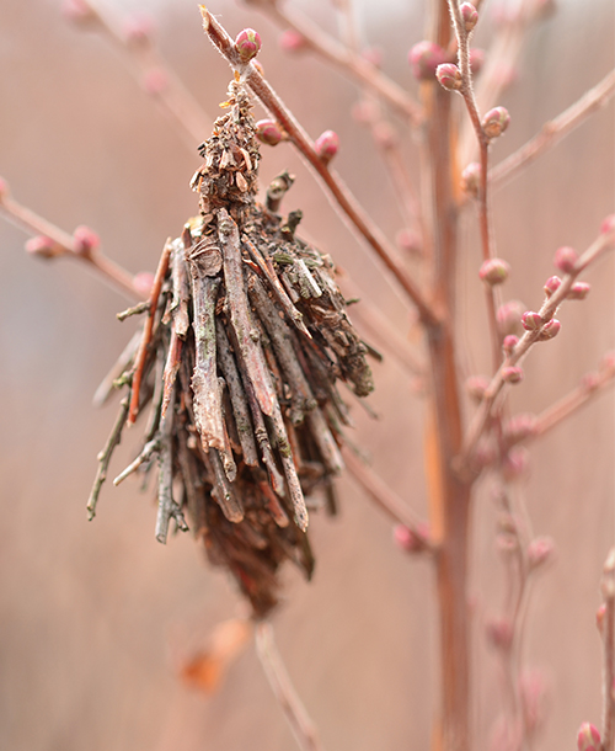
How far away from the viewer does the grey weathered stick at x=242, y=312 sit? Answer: Roughly 7.8 centimeters.
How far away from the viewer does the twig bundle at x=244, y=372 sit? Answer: Roughly 7.9 centimeters.
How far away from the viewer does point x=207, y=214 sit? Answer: Roughly 8.1 centimeters.
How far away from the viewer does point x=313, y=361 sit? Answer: Roughly 8.3 centimeters.
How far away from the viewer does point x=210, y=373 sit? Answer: Roughly 7.7 centimeters.
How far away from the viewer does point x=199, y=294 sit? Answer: Roughly 7.9 centimeters.
